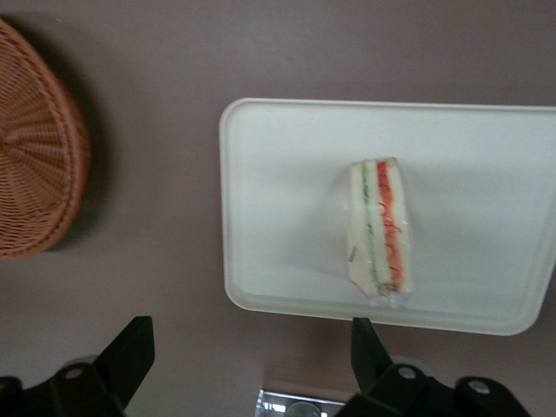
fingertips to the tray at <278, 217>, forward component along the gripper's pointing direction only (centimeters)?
The tray at <278, 217>: 24.9 centimeters.
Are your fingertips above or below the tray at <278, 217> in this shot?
In the shot, the fingertips are below the tray at <278, 217>.
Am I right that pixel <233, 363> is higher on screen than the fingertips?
No.
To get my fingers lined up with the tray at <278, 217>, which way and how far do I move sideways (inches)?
0.4 inches to the right to line up with the tray at <278, 217>.
